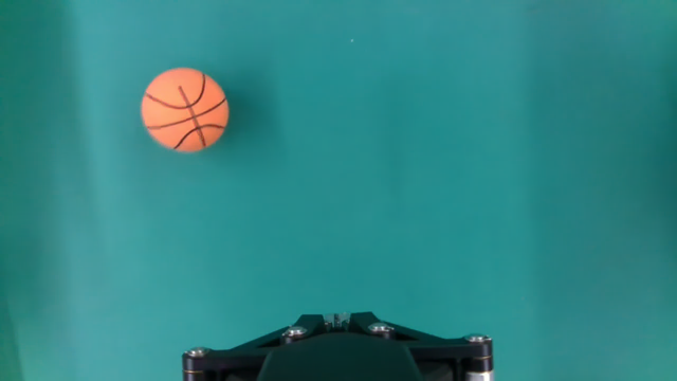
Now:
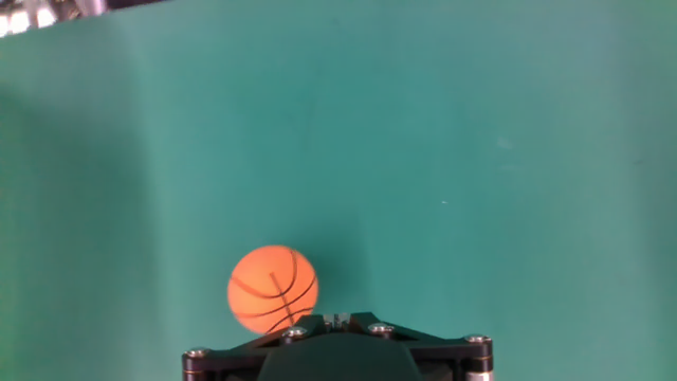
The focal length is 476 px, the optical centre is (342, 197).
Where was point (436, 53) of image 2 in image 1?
out of view
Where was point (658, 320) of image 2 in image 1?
[500, 118]
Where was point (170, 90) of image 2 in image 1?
out of view
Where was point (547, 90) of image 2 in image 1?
out of view
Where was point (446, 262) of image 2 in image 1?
[331, 90]
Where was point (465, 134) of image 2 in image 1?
out of view
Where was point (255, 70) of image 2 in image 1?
out of view
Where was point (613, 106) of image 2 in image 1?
out of view
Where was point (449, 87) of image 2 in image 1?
out of view
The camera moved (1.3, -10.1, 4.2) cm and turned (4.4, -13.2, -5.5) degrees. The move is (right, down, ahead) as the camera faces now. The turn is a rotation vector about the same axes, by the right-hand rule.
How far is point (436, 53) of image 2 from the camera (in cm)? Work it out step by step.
Match in image 1: out of view, so can't triangulate
Estimated depth ≈ 34.3 cm
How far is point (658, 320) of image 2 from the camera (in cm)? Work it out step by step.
Match in image 1: (500, 118)
Lens distortion: small
With the camera's turn undone = (500, 118) rotated by (-4.4, 13.2, 5.5) degrees = (638, 171)
Parallax in y = 171 − 320 = -149 px
Pixels from centre = 171 − 197 = -26 px
Depth = (focal length × move down − pixels from centre × move ahead) / parallax = (476 × (-10.1) − (-26) × 4.2) / (-149) = (-4807.6 − (-109.2)) / (-149) = -4698.4 / (-149) = 31.5 cm
